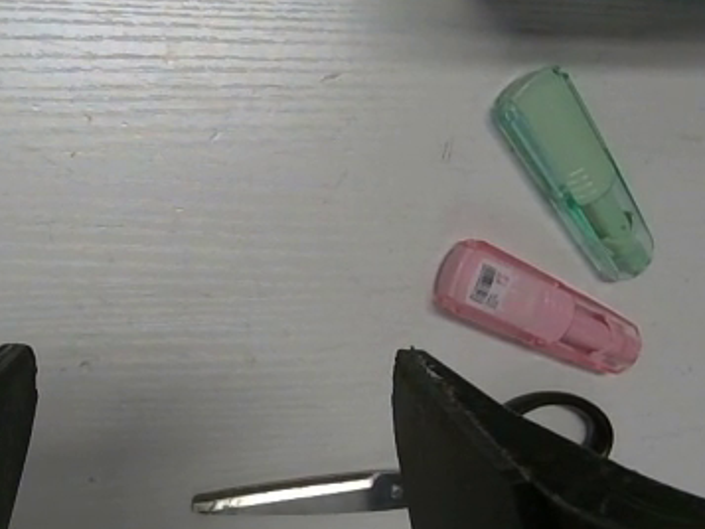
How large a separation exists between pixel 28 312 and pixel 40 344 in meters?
0.011

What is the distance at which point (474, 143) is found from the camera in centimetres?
28.1

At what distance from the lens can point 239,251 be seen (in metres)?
0.253

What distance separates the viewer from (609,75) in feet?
0.981

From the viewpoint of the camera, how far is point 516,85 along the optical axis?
0.915ft

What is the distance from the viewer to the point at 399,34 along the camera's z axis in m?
0.267

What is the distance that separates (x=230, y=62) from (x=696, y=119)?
0.597 ft

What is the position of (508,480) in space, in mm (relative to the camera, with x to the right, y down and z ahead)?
(17, 24, 87)

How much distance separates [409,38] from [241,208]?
0.267ft

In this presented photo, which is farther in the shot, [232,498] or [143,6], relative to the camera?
[232,498]

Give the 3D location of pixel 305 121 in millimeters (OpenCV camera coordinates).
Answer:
(-16, -47, 257)

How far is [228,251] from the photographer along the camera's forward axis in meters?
0.252

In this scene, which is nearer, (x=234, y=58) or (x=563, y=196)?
(x=234, y=58)

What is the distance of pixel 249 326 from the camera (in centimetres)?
25.7

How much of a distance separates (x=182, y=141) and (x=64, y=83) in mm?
40

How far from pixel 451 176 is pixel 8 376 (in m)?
0.186

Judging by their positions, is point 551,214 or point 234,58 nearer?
point 234,58

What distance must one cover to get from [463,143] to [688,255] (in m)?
0.107

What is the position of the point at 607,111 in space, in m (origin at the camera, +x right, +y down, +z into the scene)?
(0.092, -0.056, 0.300)

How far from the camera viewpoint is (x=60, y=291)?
0.233m

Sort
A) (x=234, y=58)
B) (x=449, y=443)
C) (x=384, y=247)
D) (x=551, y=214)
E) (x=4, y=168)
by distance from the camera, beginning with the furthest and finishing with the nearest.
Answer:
(x=551, y=214) > (x=384, y=247) > (x=234, y=58) > (x=4, y=168) > (x=449, y=443)

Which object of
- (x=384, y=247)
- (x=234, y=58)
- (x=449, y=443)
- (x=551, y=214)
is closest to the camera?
(x=449, y=443)

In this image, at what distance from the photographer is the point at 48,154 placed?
0.228 m
